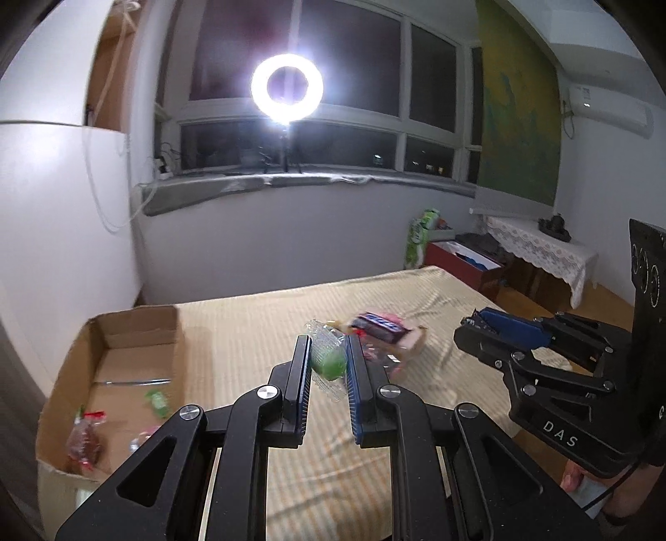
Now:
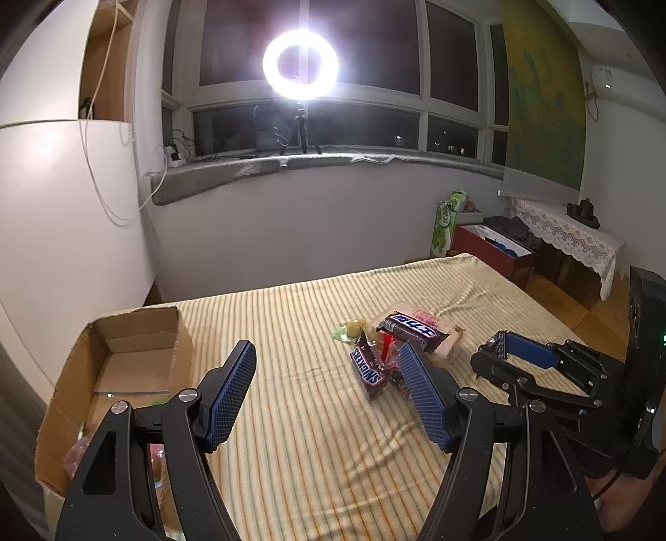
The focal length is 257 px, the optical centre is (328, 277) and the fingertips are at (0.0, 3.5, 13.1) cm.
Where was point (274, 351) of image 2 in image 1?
[261, 347]
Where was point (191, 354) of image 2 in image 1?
[186, 350]
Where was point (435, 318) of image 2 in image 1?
[401, 319]
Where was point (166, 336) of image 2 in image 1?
[163, 333]
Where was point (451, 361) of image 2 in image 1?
[414, 353]
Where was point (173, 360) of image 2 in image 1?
[174, 354]
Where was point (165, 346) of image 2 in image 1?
[162, 342]
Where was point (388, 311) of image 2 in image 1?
[359, 312]
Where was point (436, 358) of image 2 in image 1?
[400, 349]
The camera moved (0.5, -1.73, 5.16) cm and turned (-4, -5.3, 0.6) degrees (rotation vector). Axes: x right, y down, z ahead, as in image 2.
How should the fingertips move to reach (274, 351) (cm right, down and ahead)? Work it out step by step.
Same point in image 1: (261, 347)
Lens distortion: small
With the camera's turn undone = (261, 347) rotated by (4, 5.3, -0.6) degrees = (287, 327)
Shift in y = 327 - 351 = -24 px
Pixels from centre = 327 - 277 = 50 px
Depth = (focal length * move down - pixels from centre * move ahead) / shift = (257 * (-1.73) - 50 * 5.16) / (-24) = (-444.61 - 258) / (-24) = -702.61 / (-24) = 29.3 cm
Right of the camera ≈ -6.3 cm
Down from the camera ≈ 8.9 cm
From the fingertips = (right, down, depth) - fingertips = (-6.3, 8.9, 29.3) - (0.0, 3.5, 13.1) = (-6.3, 5.4, 16.2) cm
Between the fingers? no
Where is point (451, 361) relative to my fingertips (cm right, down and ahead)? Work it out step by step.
Same point in image 1: (414, 353)
Lens distortion: too large to triangulate
Depth by eye ≈ 26.4 cm
Right of the camera ≈ 14.3 cm
Down from the camera ≈ 9.8 cm
From the fingertips = (right, down, depth) - fingertips = (14.3, 9.8, 26.4) - (0.0, 3.5, 13.1) = (14.3, 6.3, 13.3) cm
Between the fingers? no
